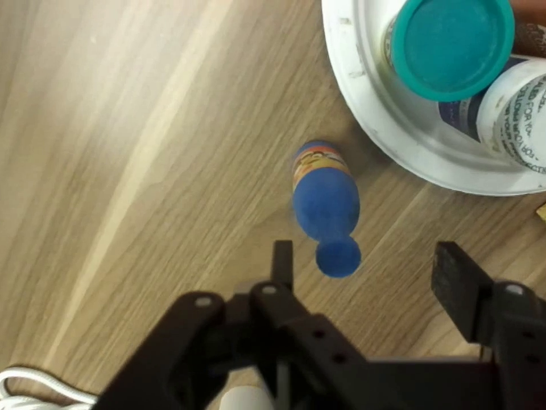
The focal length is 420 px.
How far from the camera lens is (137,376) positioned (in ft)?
0.291

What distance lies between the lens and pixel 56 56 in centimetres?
23.5

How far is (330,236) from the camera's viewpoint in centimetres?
16.0

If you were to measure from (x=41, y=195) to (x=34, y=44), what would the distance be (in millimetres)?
90

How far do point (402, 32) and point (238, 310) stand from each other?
13.0 centimetres

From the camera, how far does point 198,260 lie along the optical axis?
0.285m

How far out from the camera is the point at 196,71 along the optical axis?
0.235 m

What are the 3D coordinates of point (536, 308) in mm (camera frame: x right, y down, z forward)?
(72, 28, 111)

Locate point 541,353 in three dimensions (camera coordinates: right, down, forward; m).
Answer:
(0.058, 0.032, 0.087)

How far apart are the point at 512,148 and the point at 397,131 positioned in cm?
6.7

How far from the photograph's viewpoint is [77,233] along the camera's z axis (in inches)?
11.00

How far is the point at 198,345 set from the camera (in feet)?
0.332

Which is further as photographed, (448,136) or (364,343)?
(364,343)

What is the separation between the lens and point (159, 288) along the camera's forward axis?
295mm

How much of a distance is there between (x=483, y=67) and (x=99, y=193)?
0.225 meters

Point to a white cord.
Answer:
[46,387]
